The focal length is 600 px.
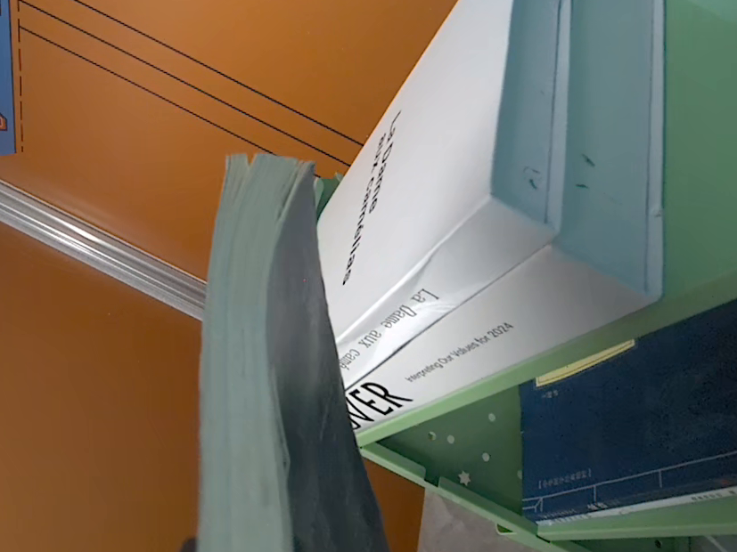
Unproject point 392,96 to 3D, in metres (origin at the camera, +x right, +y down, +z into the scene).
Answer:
(0.021, -0.174, 0.624)

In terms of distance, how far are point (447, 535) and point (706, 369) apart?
0.54m

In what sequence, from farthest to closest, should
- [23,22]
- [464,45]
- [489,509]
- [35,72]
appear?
1. [35,72]
2. [23,22]
3. [489,509]
4. [464,45]

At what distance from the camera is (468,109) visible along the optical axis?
245mm

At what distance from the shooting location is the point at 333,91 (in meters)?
0.63

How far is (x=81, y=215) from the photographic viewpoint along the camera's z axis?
2.925ft

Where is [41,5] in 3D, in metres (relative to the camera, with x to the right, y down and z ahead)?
(-0.368, -0.287, 0.601)

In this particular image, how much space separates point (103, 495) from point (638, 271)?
0.77m

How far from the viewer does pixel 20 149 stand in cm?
79.7

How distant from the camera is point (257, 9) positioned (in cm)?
57.0

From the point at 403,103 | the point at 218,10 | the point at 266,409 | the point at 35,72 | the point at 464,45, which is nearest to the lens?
the point at 266,409

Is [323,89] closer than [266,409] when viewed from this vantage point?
No

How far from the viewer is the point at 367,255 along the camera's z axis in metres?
0.31

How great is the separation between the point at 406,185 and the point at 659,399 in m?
0.21

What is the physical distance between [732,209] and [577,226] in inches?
1.66

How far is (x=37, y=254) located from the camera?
0.88 meters

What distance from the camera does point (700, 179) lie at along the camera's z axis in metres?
0.23

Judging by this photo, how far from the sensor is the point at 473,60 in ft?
0.87

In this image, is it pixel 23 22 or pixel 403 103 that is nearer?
pixel 403 103

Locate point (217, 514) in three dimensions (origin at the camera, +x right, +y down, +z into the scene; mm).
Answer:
(-21, 30, 82)

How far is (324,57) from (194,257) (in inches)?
16.84

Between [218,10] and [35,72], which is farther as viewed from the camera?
[35,72]

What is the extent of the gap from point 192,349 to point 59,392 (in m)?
0.21
